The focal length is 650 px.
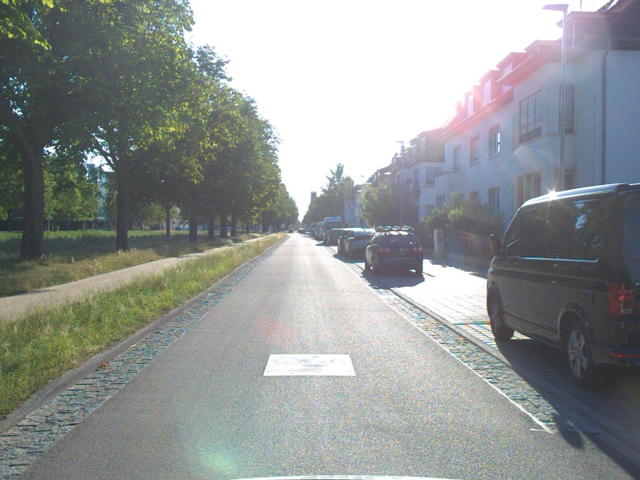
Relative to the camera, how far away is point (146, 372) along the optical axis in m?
7.35

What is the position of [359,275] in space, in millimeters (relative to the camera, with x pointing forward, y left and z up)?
(22545, -1384, -1186)

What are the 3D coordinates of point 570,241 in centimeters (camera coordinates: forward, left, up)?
(694, -269, -1)

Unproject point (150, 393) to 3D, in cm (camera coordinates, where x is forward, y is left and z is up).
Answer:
(642, 168, -146)

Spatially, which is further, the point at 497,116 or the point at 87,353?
the point at 497,116

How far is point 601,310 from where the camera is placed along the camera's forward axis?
19.6ft

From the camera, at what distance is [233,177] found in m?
54.4

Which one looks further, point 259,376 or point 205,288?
point 205,288

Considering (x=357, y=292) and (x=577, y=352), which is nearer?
(x=577, y=352)

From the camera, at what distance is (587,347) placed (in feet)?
21.3

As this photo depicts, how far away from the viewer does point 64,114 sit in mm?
18950

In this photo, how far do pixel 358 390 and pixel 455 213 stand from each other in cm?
2459

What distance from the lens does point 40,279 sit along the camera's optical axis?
52.4ft

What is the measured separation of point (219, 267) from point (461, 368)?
50.5 feet

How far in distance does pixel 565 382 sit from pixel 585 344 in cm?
42

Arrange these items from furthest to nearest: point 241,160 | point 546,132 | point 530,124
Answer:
point 241,160 > point 530,124 > point 546,132

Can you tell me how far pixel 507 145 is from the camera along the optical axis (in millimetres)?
31436

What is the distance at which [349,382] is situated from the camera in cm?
675

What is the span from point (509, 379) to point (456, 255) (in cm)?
2233

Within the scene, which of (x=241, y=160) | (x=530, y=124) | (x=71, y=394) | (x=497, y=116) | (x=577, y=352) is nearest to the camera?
(x=71, y=394)

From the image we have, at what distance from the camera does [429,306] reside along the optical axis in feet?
45.5

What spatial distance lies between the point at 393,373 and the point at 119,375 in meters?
3.04

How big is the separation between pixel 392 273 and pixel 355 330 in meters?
13.1
